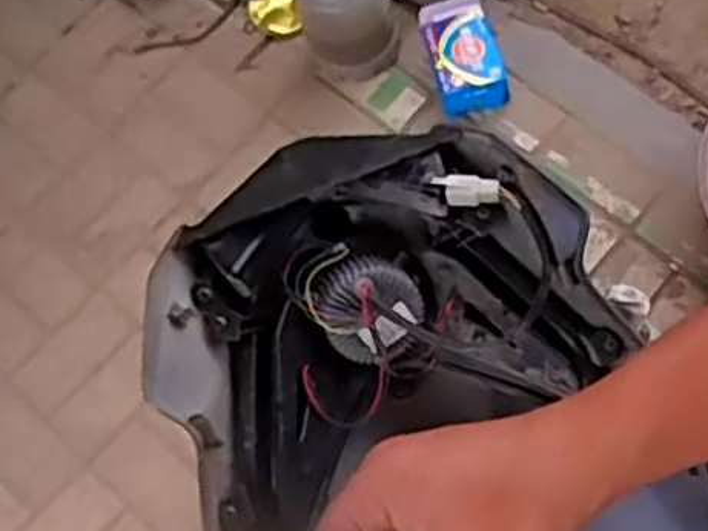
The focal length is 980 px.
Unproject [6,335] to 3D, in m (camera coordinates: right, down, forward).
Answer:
(-0.512, 0.109, 1.549)

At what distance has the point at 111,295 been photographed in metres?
1.51

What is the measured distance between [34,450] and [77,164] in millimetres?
475

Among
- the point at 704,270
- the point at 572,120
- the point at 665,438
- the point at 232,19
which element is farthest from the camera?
the point at 232,19

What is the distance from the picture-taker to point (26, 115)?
1706 mm

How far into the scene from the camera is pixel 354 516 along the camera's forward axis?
0.36 metres

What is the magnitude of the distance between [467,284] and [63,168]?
123.2 cm

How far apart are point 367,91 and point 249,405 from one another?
3.637ft

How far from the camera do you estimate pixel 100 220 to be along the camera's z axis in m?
1.62

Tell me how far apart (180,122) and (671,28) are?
816 millimetres

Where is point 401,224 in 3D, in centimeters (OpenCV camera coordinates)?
(3.0, -2.4, 59.6)

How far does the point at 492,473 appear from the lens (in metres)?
0.35

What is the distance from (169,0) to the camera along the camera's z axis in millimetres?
1731

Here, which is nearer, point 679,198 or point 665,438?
point 665,438

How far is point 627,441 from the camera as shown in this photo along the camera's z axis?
0.34m

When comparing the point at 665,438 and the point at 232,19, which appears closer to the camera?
the point at 665,438

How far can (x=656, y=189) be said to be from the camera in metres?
1.46

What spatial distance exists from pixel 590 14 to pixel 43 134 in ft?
3.00

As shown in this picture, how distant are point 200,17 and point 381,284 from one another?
123.9 centimetres

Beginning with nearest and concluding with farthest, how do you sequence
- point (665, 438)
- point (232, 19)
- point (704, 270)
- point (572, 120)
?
point (665, 438) → point (704, 270) → point (572, 120) → point (232, 19)

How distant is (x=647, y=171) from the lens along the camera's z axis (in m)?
1.48

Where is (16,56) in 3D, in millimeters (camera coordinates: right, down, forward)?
(-549, -341, 1749)

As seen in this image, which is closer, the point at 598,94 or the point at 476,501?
the point at 476,501
